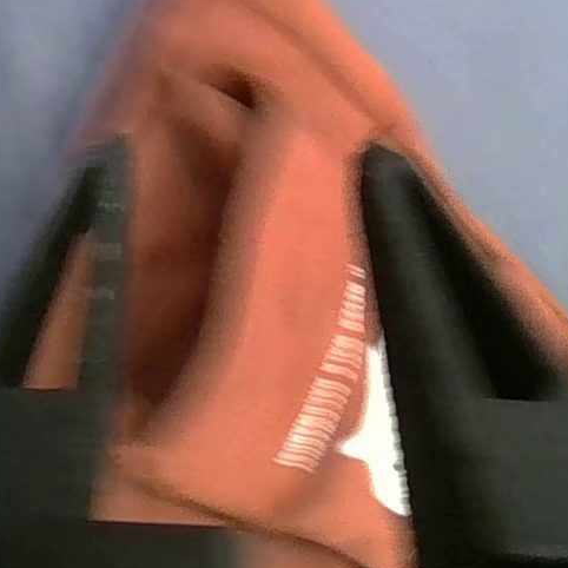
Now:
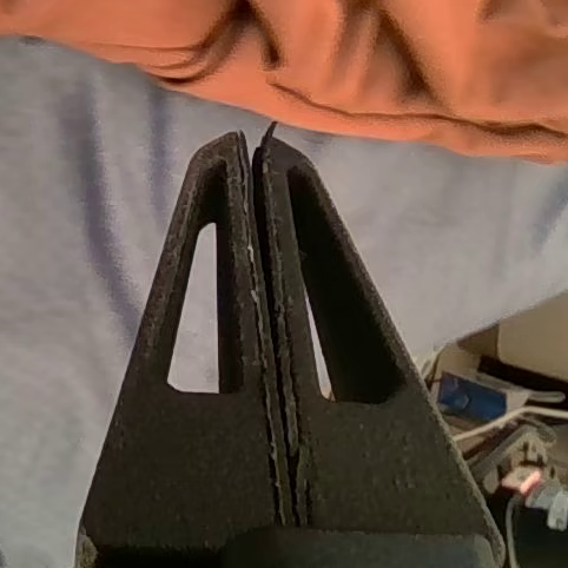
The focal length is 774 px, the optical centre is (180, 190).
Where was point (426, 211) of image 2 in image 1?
out of view
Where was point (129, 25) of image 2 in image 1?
out of view
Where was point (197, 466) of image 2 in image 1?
on the gripper
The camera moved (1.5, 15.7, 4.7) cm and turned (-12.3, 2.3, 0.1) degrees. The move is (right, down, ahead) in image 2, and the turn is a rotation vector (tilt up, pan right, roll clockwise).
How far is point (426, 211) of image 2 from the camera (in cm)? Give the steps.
In image 1: out of view, so can't triangulate
Estimated depth ≈ 41.6 cm
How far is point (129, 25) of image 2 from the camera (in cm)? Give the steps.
In image 1: out of view, so can't triangulate
Estimated depth ≈ 22.3 cm
